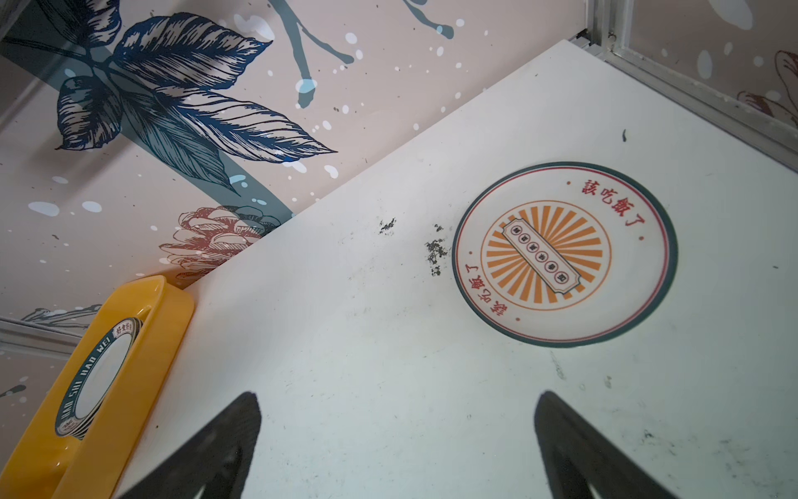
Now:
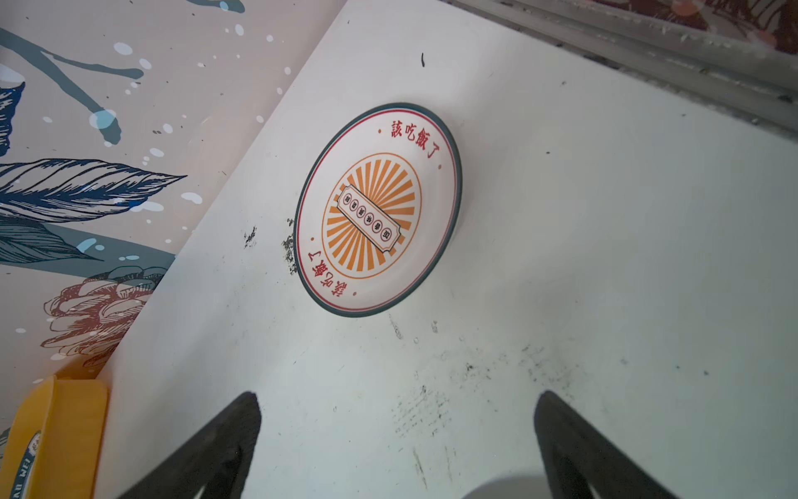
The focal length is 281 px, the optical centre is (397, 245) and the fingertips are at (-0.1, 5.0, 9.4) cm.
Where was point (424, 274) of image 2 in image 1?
[611, 333]
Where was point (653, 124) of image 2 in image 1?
out of view
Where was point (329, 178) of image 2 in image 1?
[499, 205]
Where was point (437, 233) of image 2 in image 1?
[635, 300]
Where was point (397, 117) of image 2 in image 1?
[594, 178]
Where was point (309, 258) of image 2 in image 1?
[465, 269]
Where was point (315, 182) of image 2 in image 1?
[483, 204]
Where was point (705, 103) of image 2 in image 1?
out of view
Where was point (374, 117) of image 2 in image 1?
[566, 169]
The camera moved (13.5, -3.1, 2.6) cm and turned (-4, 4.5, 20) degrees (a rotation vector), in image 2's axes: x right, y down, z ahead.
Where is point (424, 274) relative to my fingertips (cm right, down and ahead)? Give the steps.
In image 1: (611, 333)
Lens distortion: small
Corrected for the turn = (611, 333) rotated by (4, -4.5, -20) degrees = (589, 239)
Disparity in x = 589 - 424 = 165 px
Pixels from centre = 589 - 397 = 192 px
Depth = (focal length · move right - pixels from centre · move ahead) / disparity = (281 · 13.5 - 192 · 2.6) / 165 = (3793.5 - 499.2) / 165 = 3294.3 / 165 = 20.0 cm
Right of the camera = (x - centre x) · depth / focal length = (424 - 397) · 20.0 / 281 = 1.9 cm
Down from the camera = (y - centre y) · depth / focal length = (274 - 245) · 20.0 / 281 = 2.1 cm
Offset = (right, down, depth) - fingertips = (1.9, 2.1, 20.0) - (-0.1, 5.0, 9.4) = (2.0, -2.9, 10.6) cm
Between the fingers? no
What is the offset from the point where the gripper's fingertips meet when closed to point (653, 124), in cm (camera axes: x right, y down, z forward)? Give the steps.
In image 1: out of view, so can't triangulate
Depth ≈ 15.9 cm
Right of the camera ≈ 14.5 cm
Down from the camera ≈ -6.4 cm
Offset = (right, down, depth) - fingertips = (14.5, -6.4, 15.9) - (-0.1, 5.0, 9.4) = (14.6, -11.4, 6.5) cm
Between the fingers? no
